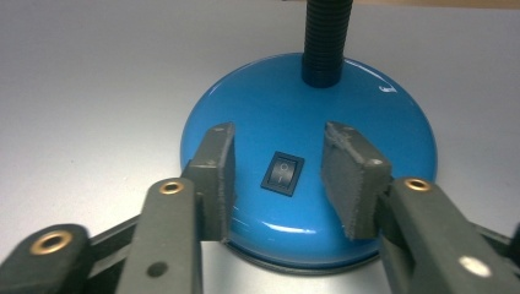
Question: I need the length of the black rocker switch at (282, 174). Round it. Tell me briefly.
Answer: 2 cm or so.

